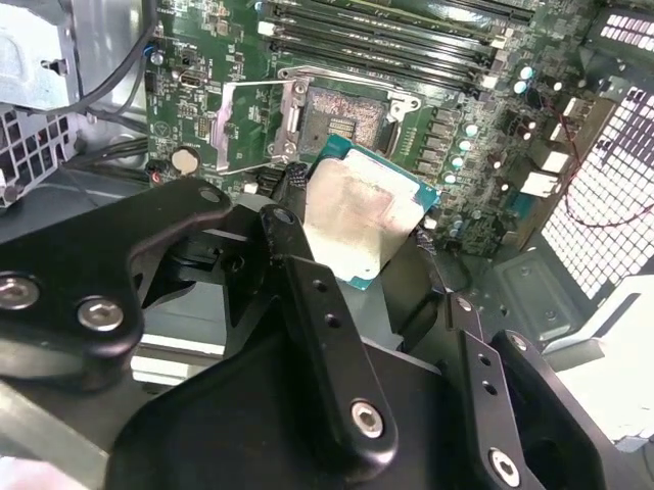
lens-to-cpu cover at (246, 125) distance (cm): 30.2
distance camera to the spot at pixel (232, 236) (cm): 10.3
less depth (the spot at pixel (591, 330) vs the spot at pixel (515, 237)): spot at pixel (591, 330)
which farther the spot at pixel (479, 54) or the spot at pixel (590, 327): spot at pixel (479, 54)
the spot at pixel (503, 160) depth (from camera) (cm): 31.0
